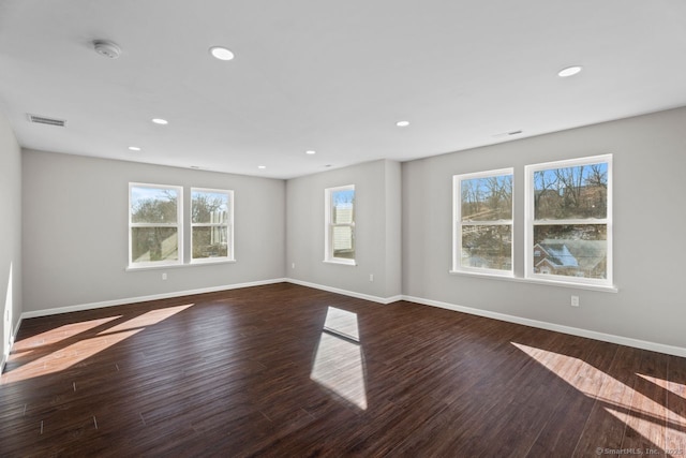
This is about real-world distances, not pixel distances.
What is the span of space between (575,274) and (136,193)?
22.8 feet

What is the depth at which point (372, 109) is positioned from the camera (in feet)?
10.5

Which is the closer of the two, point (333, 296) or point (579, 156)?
point (579, 156)

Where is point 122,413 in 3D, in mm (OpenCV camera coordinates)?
(-1558, 1304, 2213)

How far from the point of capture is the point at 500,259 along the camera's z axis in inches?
181

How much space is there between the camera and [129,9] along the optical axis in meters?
1.69

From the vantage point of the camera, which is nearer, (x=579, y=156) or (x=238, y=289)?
(x=579, y=156)

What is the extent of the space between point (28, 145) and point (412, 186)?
5807 millimetres

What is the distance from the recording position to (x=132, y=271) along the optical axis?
217 inches

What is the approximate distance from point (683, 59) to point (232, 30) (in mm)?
3148

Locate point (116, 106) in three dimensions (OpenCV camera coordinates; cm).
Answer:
(-222, -120, 306)

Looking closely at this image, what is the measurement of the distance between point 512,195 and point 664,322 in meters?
2.07

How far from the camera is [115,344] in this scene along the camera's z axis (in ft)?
11.6

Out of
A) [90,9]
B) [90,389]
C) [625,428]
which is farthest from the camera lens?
[90,389]

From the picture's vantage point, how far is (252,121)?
11.6 feet

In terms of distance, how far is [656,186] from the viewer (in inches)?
129

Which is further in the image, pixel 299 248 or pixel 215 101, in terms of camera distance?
pixel 299 248

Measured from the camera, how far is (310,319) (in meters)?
4.52

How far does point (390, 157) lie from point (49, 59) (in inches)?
165

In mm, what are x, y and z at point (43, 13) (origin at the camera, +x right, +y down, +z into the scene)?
(-1646, -1184, 1719)

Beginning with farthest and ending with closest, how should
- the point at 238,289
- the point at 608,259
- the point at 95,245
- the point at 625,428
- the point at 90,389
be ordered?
the point at 238,289 → the point at 95,245 → the point at 608,259 → the point at 90,389 → the point at 625,428

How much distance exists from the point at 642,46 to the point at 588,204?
2.19m

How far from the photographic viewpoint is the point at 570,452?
184 cm
